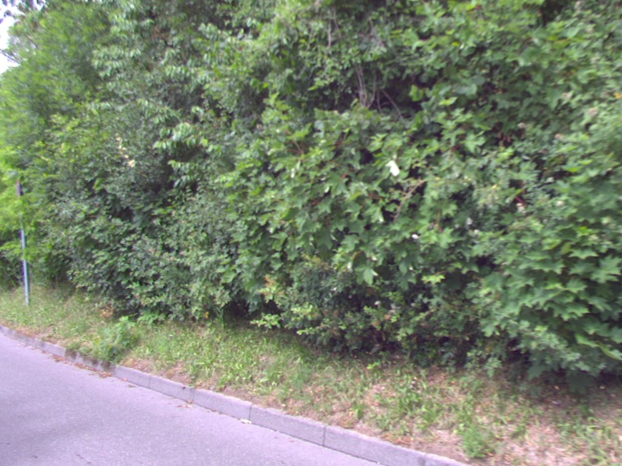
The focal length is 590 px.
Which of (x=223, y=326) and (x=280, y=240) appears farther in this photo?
(x=223, y=326)

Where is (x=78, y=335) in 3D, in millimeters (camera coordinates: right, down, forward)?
(-3464, 1513, 9234)

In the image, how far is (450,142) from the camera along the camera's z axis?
4112mm

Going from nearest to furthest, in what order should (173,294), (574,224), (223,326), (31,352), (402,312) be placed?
1. (574,224)
2. (402,312)
3. (223,326)
4. (173,294)
5. (31,352)

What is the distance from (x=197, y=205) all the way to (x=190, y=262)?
1049 mm

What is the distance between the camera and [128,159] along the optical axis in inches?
351

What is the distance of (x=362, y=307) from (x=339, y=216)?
0.96m

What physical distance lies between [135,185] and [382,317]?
4.76 metres

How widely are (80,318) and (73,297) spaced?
1326 millimetres

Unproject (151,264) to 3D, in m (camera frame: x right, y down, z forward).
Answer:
(-2.06, 0.40, 7.91)

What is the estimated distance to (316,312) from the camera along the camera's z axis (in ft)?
16.7

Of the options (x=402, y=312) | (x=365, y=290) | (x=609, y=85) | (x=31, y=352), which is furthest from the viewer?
(x=31, y=352)

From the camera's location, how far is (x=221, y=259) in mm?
6797

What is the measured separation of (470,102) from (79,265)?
7.94 metres

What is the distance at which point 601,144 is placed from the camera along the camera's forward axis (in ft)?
11.6

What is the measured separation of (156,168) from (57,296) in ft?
17.2

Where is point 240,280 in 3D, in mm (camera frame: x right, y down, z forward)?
(-749, 511, 6524)

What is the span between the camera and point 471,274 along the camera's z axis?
434 centimetres

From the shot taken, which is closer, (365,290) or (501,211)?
(501,211)

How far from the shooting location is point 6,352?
387 inches

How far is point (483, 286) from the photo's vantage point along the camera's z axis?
4239mm

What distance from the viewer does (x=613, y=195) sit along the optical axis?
10.8ft

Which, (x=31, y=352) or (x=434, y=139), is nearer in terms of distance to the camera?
(x=434, y=139)
